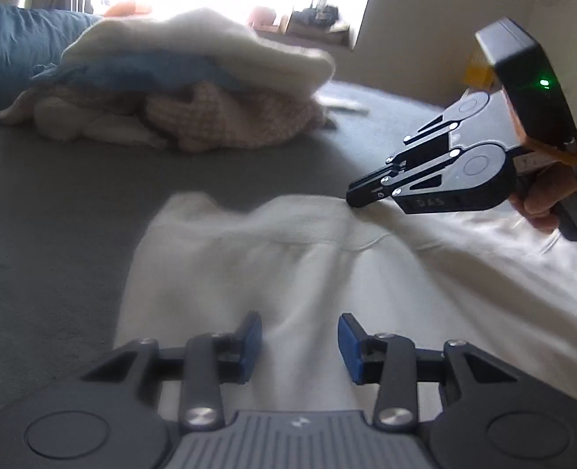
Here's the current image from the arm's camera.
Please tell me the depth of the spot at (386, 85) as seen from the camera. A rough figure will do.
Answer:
About 69 in.
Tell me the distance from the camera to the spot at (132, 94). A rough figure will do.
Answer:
It's about 14 in away.
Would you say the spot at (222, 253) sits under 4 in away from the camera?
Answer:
Nope
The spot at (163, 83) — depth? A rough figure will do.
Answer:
About 14 in.
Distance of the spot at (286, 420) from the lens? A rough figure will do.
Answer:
2 in or so.
